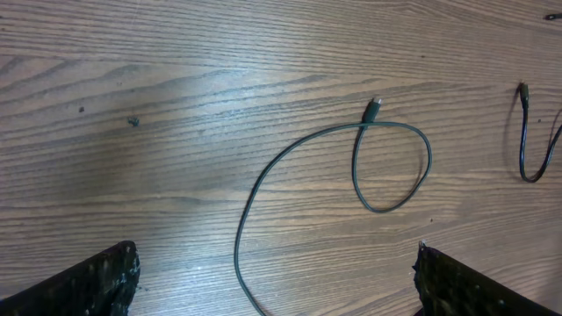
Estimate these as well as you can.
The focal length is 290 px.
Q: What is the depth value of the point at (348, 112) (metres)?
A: ~0.332 m
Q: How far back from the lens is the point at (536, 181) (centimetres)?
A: ~46.0 cm
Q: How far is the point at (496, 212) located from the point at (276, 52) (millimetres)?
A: ~416 mm
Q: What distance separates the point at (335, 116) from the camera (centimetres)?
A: ~32.7 cm
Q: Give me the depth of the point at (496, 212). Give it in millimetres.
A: ~438 mm
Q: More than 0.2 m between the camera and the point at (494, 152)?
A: yes
